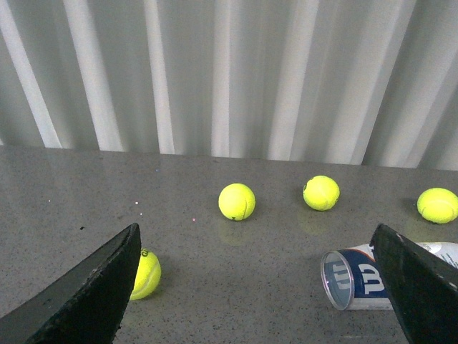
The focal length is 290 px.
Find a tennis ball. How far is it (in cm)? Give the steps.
Position in the image: (438, 203)
Endpoints: (437, 188), (437, 223)
Size in pixels = 223 - 188 = 35 px
Physical size ≈ 6.7 cm
Distance from the camera = focal length * physical size / size in pixels = 290 * 6.7 / 35 = 55.5 cm
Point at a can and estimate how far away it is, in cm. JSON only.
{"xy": [353, 286], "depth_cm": 35.5}
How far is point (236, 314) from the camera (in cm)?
37.3
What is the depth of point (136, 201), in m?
0.57
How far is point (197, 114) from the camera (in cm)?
70.2
